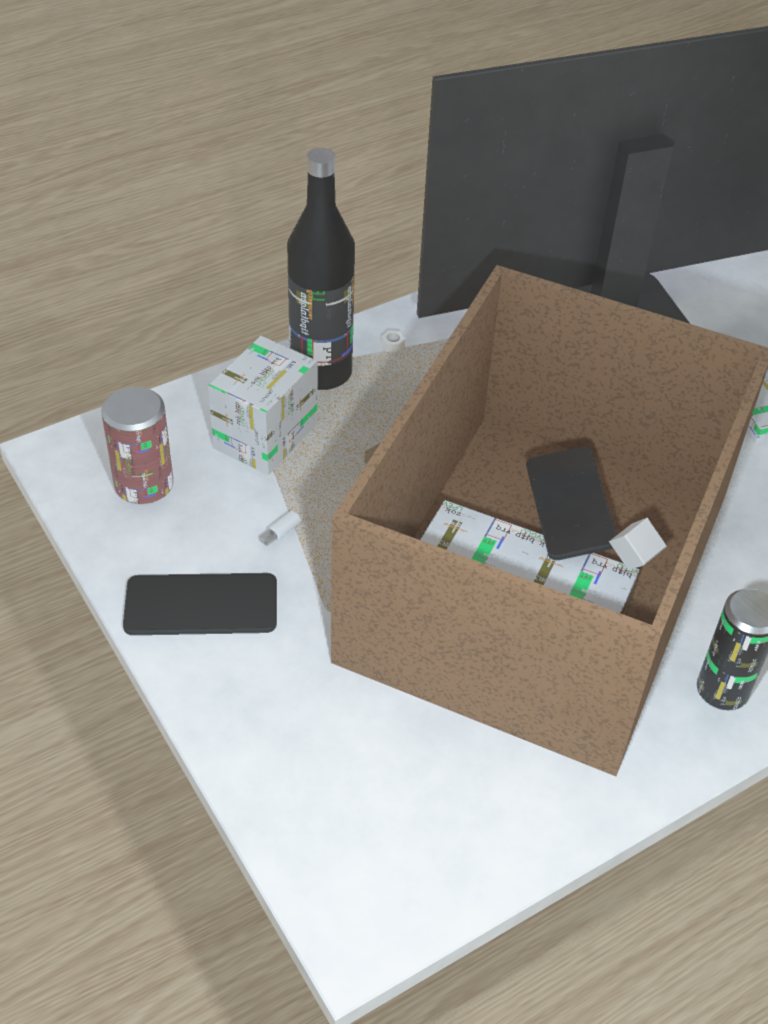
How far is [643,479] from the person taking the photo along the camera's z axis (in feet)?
4.99

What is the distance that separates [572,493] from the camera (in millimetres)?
1381

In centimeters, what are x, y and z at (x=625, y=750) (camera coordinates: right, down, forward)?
(22.6, 22.3, 125.2)

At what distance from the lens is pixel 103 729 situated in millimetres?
2004

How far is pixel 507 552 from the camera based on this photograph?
134.1cm

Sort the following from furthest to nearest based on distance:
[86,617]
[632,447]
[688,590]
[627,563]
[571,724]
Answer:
[86,617], [632,447], [688,590], [627,563], [571,724]

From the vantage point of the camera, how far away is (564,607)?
1126mm

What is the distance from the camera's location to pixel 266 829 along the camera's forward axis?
121.6cm

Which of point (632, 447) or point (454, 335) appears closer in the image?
point (454, 335)

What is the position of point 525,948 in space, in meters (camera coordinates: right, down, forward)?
(0.190, 0.587, 1.799)

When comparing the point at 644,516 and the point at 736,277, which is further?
the point at 736,277

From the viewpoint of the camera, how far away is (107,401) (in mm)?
1405

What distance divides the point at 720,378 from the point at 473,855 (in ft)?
1.81

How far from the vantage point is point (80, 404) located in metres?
2.47

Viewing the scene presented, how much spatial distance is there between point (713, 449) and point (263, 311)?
54.48 inches

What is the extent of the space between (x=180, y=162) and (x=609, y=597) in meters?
2.01

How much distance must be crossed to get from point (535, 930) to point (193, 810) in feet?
1.67
